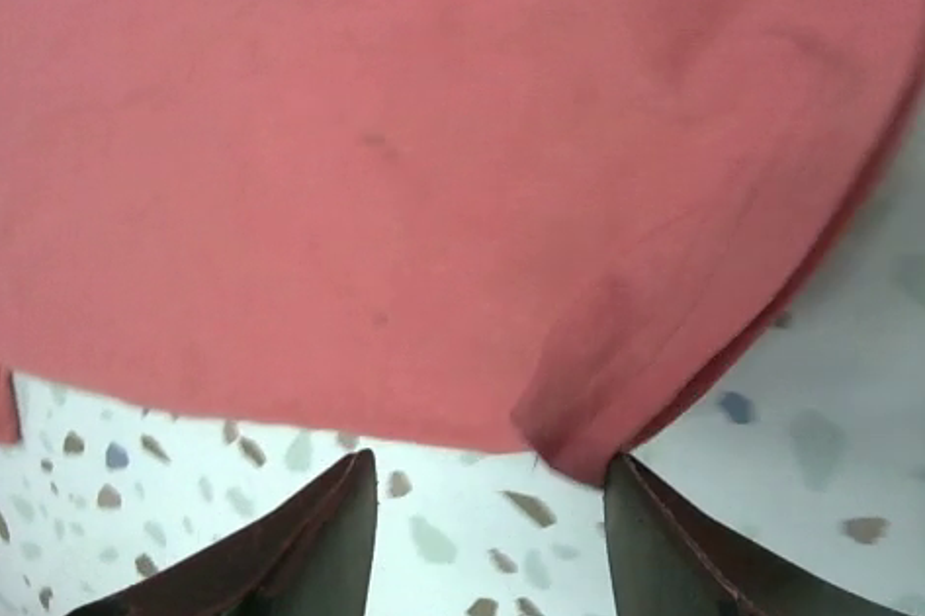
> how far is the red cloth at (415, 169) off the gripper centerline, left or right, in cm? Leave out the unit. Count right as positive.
-2.2
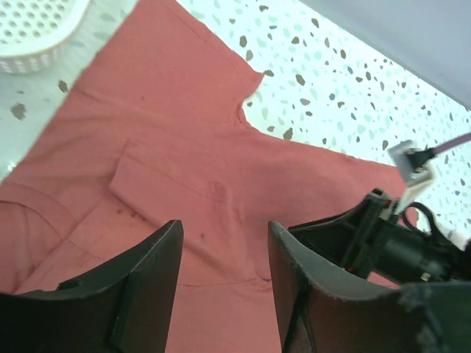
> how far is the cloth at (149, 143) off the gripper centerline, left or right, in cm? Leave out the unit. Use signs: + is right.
-9.9
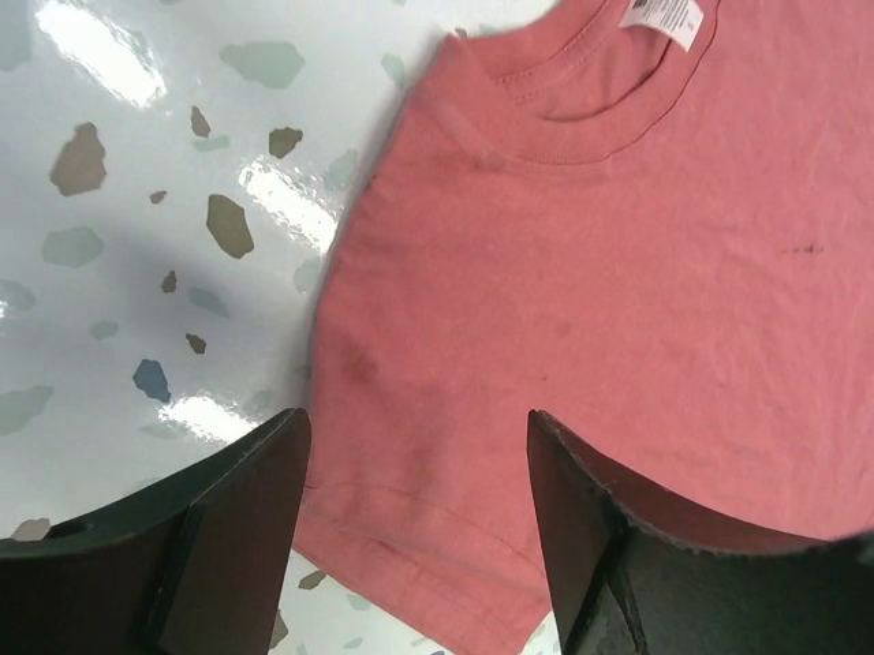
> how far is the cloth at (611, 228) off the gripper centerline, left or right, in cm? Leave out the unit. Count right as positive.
8.8
